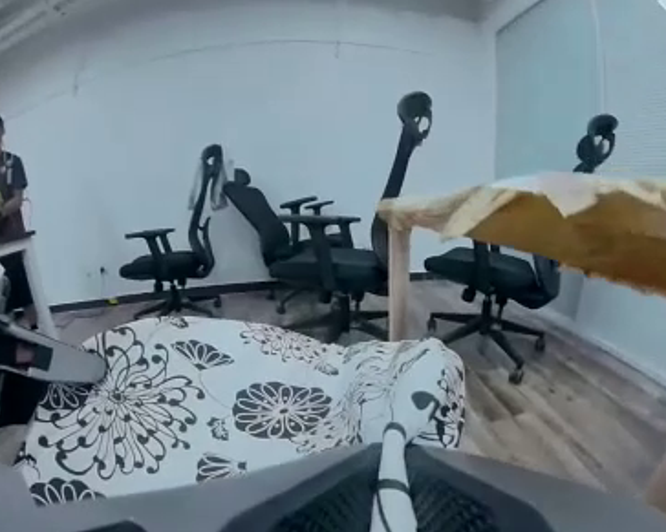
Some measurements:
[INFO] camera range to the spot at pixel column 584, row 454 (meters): 0.470
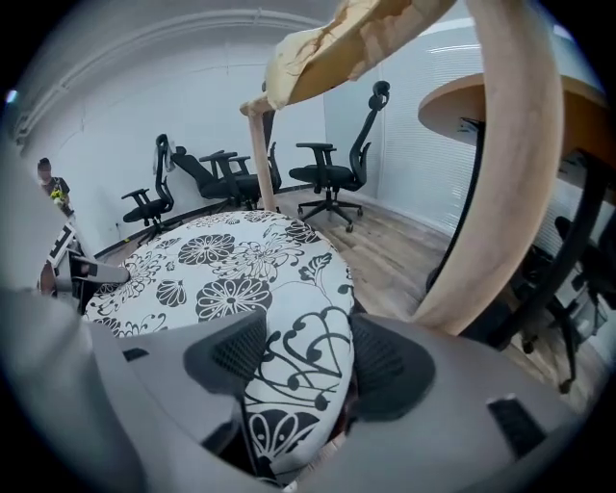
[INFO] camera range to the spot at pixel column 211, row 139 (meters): 1.480
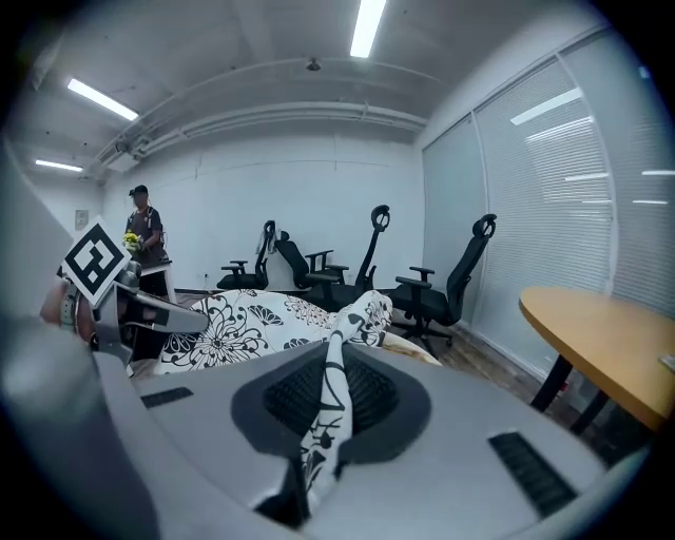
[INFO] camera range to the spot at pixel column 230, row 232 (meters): 2.173
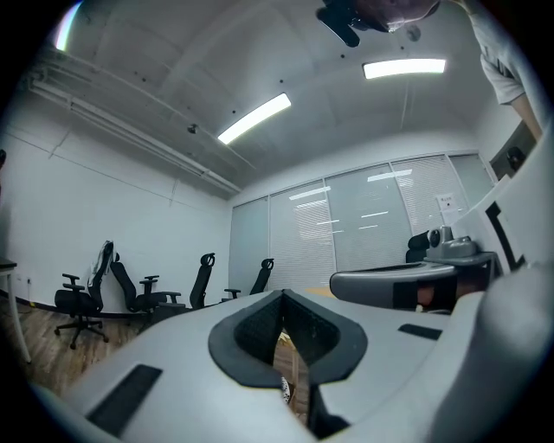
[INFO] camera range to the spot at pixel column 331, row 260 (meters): 1.691
